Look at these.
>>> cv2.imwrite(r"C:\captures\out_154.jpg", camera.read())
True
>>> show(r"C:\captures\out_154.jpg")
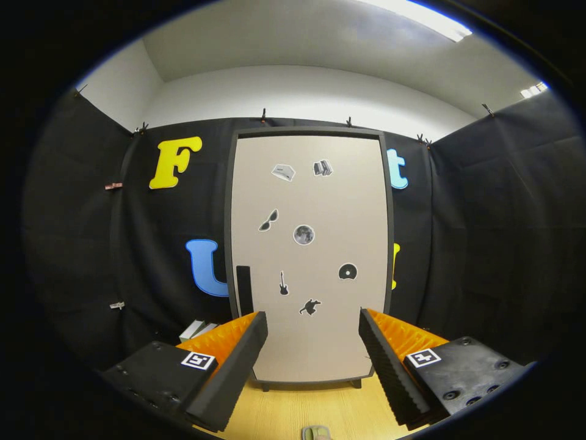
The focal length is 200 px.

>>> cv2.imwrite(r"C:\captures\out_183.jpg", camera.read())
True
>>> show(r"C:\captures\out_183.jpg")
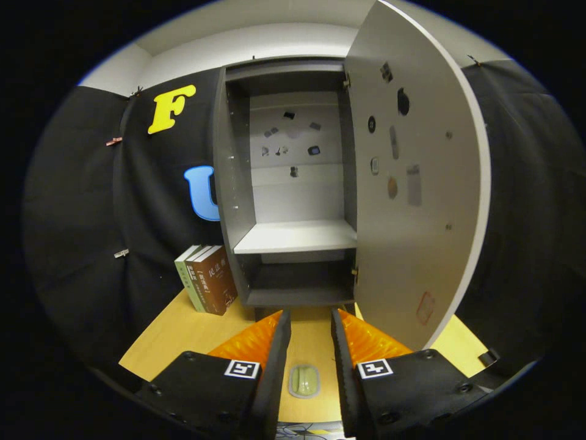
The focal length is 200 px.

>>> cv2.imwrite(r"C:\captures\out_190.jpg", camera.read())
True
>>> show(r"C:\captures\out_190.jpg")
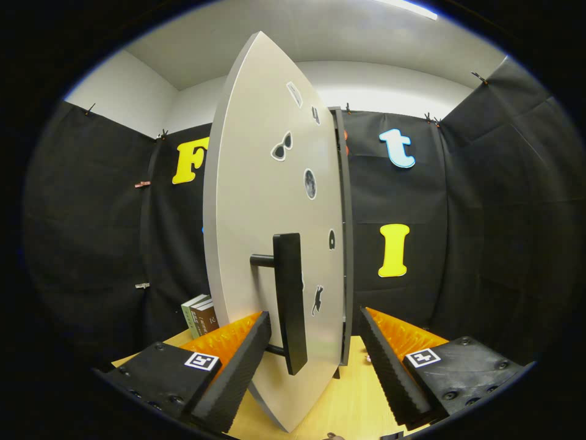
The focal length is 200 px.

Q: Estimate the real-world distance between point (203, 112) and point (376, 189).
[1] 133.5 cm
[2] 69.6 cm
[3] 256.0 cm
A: 1
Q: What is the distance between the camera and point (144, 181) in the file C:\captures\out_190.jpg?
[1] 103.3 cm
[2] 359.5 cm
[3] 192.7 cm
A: 1
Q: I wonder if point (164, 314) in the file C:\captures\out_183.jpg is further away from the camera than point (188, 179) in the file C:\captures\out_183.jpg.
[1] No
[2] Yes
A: 1
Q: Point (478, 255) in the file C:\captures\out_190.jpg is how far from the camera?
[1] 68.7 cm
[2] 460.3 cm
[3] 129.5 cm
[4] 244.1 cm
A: 1
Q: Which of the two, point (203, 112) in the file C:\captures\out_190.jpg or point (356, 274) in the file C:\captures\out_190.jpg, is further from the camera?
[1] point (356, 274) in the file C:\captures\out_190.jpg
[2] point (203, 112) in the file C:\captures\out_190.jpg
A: 2
